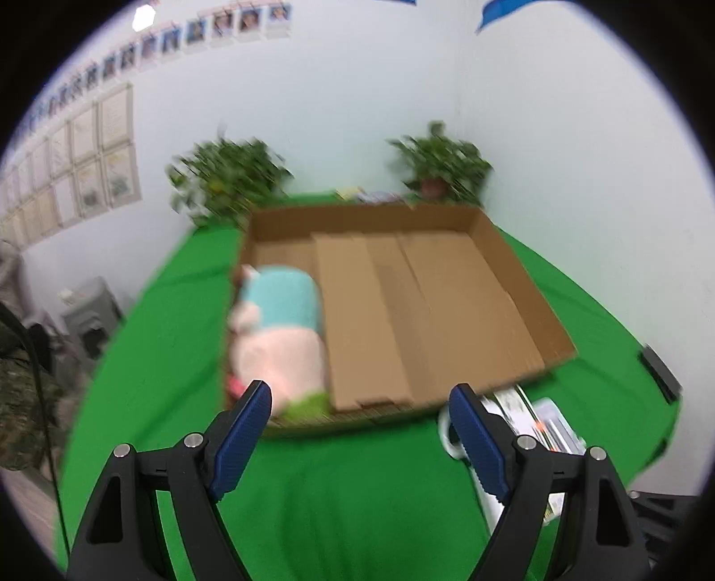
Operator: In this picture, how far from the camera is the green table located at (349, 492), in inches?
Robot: 9.0 inches.
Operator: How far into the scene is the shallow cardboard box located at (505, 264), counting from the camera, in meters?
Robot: 0.452 meters.
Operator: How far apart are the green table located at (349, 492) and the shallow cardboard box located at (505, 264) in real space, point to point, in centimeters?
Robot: 44.8 centimeters.
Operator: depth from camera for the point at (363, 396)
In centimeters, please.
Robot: 24.9 centimeters.
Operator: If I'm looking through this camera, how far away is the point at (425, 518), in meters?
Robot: 0.206 meters.
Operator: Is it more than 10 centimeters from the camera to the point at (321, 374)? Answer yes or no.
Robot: Yes.
